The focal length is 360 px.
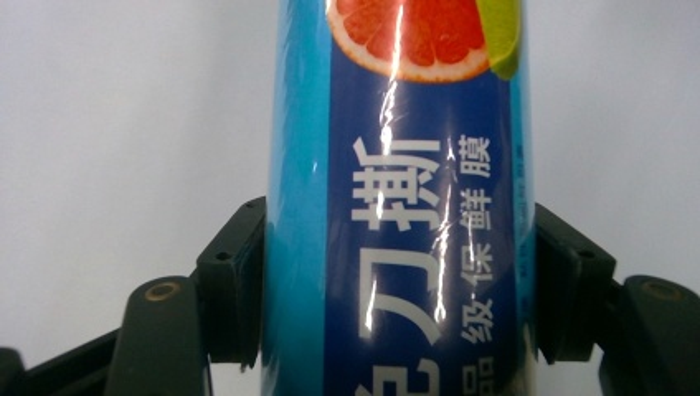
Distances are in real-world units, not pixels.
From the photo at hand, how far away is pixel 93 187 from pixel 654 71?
28.9cm

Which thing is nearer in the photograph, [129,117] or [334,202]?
[334,202]

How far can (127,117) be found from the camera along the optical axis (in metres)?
0.195

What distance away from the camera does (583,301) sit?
0.068m

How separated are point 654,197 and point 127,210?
0.262 metres

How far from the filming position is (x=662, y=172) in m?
0.164

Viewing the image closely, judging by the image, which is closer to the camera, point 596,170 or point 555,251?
point 555,251

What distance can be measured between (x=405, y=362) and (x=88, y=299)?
20.9 centimetres

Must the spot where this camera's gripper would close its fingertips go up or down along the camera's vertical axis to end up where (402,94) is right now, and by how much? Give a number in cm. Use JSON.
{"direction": "up", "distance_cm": 2.4}

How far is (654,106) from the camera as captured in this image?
165 millimetres

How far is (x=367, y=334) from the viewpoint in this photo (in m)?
0.053

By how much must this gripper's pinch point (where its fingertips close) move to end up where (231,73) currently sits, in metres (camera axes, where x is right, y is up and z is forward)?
(-0.072, 0.073, 0.075)

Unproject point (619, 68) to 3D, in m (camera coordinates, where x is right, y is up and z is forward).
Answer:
(0.127, 0.061, 0.167)

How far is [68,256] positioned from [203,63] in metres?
0.130

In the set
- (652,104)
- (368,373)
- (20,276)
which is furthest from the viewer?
(20,276)

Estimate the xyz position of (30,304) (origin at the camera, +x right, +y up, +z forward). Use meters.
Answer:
(-0.178, -0.059, 0.198)

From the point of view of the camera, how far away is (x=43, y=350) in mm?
196

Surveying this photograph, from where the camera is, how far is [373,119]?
0.057 metres

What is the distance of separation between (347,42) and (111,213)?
19.0 cm

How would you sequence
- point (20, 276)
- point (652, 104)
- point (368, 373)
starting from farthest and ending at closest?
point (20, 276) → point (652, 104) → point (368, 373)

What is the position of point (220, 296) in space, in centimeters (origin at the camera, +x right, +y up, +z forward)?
(-2.4, -1.8, 6.6)

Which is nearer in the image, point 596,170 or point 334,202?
point 334,202

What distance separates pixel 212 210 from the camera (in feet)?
0.615

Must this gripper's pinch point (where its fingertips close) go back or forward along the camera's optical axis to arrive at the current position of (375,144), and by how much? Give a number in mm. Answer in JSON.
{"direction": "back", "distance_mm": 57}

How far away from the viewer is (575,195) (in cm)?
16.8

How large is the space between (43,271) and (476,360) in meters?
0.238

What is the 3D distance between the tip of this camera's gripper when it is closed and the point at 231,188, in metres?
0.103
